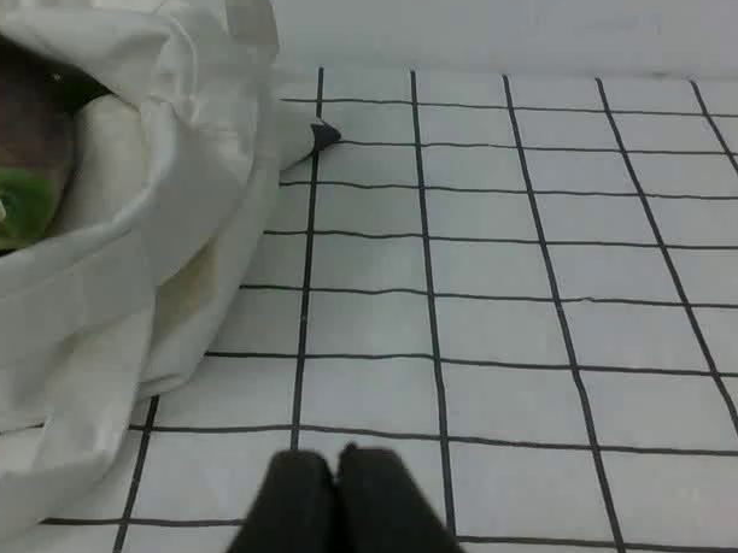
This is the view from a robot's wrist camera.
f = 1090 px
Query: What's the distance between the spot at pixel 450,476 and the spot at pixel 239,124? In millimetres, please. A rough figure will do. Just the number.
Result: 145
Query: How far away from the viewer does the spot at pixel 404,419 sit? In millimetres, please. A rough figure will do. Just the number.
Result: 367
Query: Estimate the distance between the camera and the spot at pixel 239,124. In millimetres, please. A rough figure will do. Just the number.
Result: 391
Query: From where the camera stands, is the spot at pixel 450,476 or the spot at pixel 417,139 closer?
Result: spot at pixel 450,476
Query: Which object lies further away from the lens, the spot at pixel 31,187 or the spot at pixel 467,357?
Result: spot at pixel 467,357
